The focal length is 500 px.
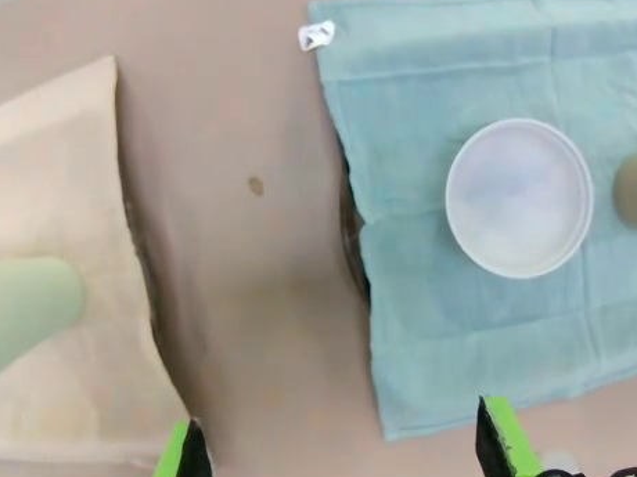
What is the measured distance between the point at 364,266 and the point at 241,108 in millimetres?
161

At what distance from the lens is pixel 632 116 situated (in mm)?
375

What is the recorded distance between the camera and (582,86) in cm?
37.5

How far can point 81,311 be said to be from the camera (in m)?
0.41

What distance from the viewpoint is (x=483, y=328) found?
39.7cm

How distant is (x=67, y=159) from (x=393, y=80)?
279 mm

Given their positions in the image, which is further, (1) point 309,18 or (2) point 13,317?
(1) point 309,18

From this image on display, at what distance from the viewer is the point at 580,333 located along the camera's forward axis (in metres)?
0.39

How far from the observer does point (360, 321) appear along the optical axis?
0.41m

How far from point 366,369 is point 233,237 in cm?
15.7

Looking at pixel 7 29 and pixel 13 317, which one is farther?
pixel 7 29

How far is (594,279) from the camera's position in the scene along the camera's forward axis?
39.1 cm

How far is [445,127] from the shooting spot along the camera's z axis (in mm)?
385

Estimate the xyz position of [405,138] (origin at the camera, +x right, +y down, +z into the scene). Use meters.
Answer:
(0.068, -0.078, 0.384)

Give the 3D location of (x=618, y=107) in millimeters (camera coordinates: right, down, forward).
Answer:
(262, -114, 375)

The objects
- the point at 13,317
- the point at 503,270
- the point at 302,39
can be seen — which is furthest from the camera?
the point at 302,39

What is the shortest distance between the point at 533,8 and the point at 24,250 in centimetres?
50.3

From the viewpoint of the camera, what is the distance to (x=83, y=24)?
39.6cm

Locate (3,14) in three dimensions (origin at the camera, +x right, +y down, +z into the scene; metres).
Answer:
(-0.314, -0.225, 0.398)

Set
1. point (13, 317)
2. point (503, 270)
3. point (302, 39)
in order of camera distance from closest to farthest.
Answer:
point (13, 317) → point (503, 270) → point (302, 39)

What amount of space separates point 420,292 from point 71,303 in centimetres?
28.9

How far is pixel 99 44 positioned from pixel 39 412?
353 millimetres

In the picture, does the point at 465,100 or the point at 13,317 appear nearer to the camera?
the point at 13,317
